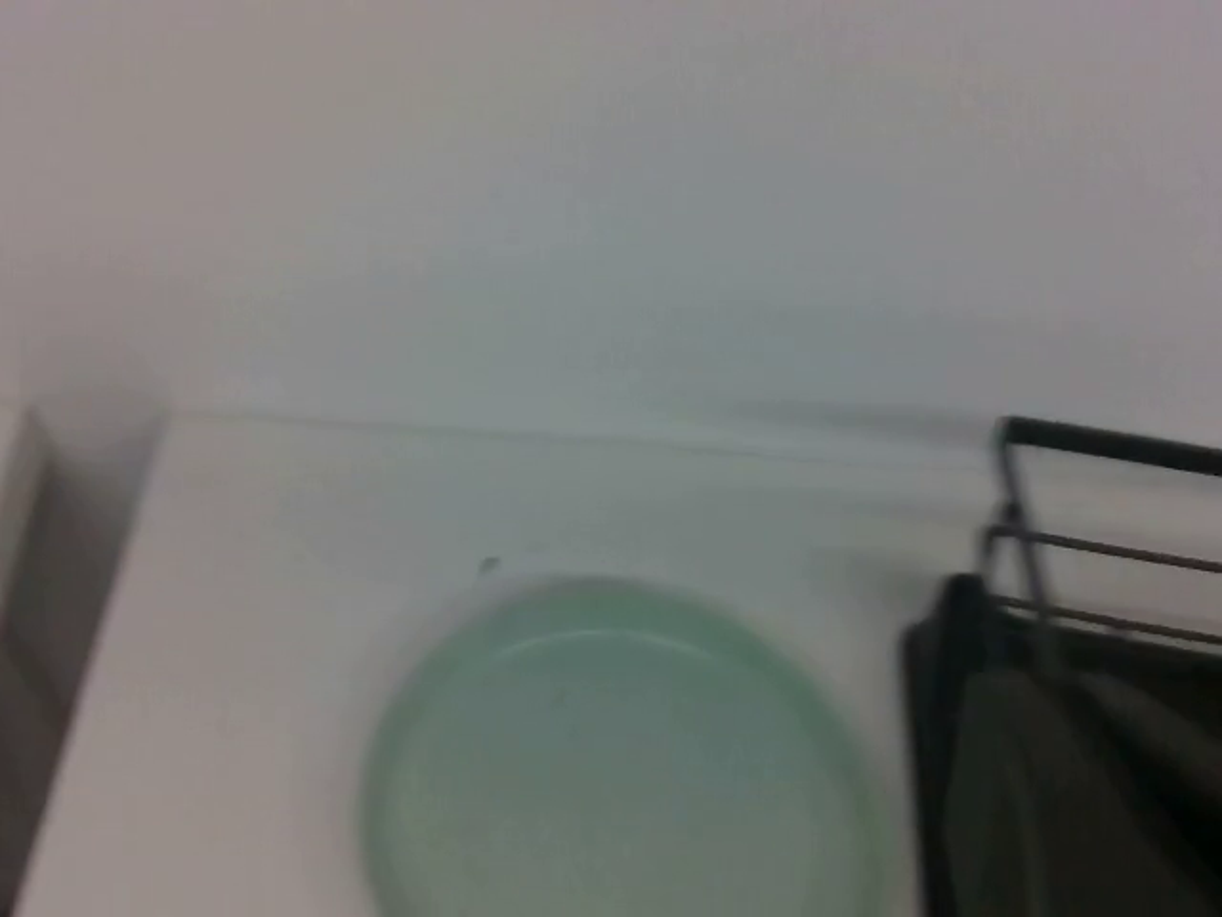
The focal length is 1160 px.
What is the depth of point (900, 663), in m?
0.50
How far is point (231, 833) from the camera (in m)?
0.42
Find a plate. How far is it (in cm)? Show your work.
Position in the image: (611, 767)
Edges: (371, 748), (856, 748)
Apparent span = 856 - 371 = 485 px
Actual span: about 19.2 cm
Depth = focal length * actual span / apparent span = 1160 * 19.2 / 485 = 45.9 cm
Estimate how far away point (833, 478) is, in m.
0.57
